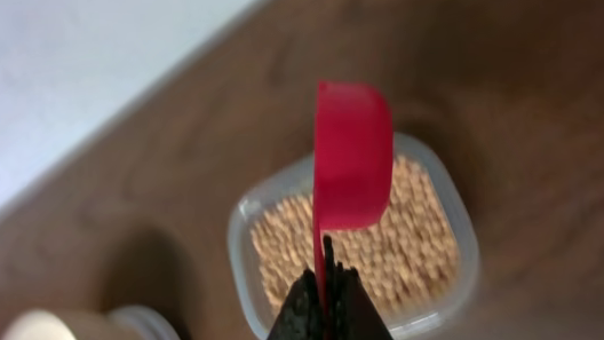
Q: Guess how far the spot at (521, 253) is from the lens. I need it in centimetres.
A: 23.9 centimetres
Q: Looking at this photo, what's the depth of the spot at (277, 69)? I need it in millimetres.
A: 365 millimetres
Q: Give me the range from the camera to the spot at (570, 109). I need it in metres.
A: 0.236 metres
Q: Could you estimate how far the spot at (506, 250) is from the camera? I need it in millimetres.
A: 244 millimetres
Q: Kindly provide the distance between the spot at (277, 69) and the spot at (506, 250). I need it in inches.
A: 10.0 inches
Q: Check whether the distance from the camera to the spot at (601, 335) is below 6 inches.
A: no
